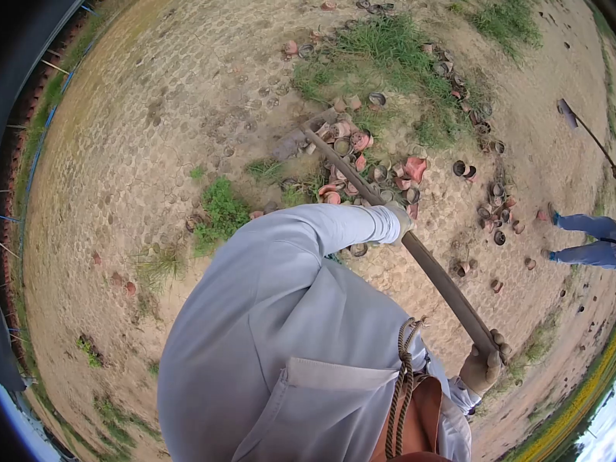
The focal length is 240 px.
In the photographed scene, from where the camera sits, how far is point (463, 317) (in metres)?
0.35

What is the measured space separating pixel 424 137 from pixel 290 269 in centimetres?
135.4

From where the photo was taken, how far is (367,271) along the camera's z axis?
1361 mm

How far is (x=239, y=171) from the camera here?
4.107 feet

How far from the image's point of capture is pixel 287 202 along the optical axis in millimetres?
1160

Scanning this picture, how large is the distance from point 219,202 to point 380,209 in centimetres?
91.0

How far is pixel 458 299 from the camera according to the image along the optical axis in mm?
366

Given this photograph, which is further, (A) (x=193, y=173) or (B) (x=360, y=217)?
(A) (x=193, y=173)

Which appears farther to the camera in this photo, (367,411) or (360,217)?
(360,217)

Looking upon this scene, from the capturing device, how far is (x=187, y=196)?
4.293 ft

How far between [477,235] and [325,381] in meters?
1.68

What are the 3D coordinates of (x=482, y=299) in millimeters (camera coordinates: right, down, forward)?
(1335, 526, 1417)

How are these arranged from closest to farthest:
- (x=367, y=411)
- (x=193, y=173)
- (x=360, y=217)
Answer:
(x=367, y=411) < (x=360, y=217) < (x=193, y=173)

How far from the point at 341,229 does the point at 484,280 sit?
5.505 feet

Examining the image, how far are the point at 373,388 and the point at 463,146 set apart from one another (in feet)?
5.11

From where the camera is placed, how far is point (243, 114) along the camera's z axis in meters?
1.24

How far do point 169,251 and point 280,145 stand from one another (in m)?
0.93

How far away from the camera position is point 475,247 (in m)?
1.34

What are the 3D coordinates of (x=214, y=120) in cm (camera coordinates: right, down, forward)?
(-57.5, -66.3, 124.4)

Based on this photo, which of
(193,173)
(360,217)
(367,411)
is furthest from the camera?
(193,173)

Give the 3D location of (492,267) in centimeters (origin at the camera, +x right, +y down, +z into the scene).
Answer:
(138.4, 26.5, 137.6)

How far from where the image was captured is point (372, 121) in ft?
3.84
